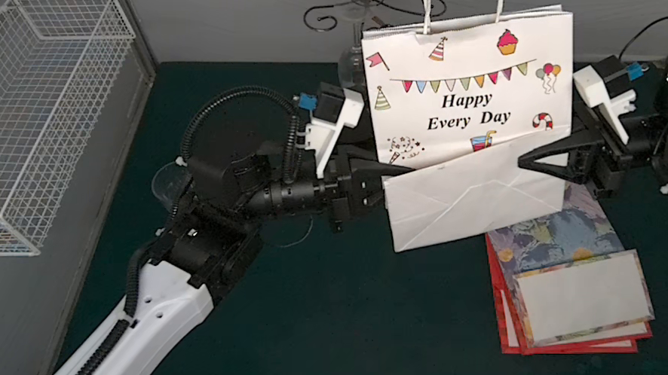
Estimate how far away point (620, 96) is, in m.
0.546
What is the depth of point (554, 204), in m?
0.663
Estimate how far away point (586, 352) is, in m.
0.835
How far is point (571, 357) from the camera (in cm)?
82.6
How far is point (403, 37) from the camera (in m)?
0.533
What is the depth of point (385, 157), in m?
0.601
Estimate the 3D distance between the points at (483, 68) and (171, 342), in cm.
38.5
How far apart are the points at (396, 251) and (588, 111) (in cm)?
27.2
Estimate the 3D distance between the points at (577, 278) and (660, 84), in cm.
40.8
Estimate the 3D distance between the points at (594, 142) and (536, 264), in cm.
37.9
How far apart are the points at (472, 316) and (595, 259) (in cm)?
21.5
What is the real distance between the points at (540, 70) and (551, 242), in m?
0.469
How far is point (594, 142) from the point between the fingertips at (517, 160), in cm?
8.3
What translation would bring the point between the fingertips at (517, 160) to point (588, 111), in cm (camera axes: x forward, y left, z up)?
0.7, -8.0, 5.5
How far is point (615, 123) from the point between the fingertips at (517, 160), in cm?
10.8
